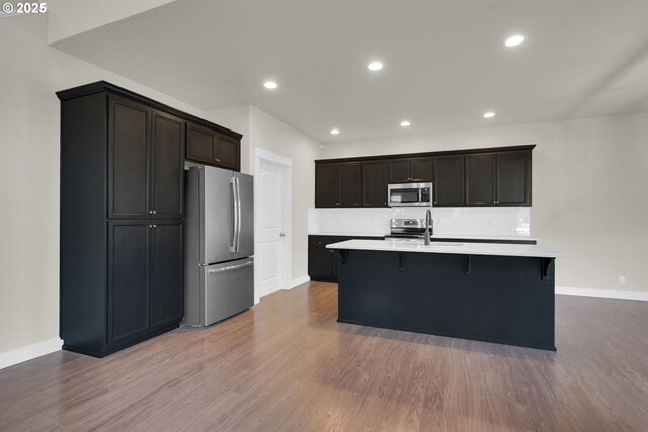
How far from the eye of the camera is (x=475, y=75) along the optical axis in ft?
11.8

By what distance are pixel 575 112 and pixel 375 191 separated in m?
3.41

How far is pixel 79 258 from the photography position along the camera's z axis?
2990 millimetres

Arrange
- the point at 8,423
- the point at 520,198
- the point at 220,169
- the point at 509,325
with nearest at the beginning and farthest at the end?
the point at 8,423 < the point at 509,325 < the point at 220,169 < the point at 520,198

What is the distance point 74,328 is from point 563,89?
20.1 feet

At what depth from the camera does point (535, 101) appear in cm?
446

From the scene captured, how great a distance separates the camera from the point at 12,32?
2764mm

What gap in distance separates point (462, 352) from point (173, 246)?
10.6 feet

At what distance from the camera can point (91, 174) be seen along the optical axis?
9.60 feet

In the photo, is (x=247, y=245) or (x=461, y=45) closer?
(x=461, y=45)

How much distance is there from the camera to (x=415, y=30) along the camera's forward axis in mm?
2730

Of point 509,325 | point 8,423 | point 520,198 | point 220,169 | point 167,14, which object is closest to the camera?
point 8,423

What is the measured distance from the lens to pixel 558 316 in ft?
13.6

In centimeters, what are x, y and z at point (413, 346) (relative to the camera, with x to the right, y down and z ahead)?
(90, 131, 317)

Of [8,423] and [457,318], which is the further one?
[457,318]

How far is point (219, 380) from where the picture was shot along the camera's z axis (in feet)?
8.18

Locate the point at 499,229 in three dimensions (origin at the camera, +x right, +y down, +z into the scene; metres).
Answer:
(3.14, 0.24, 5.65)

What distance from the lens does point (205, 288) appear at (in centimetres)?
366

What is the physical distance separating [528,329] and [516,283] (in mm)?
454

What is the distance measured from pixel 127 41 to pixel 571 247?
6.79m

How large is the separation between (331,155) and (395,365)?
5.03m

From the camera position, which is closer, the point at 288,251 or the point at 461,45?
the point at 461,45

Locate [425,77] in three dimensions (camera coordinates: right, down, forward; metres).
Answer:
(1.18, -1.61, 3.66)
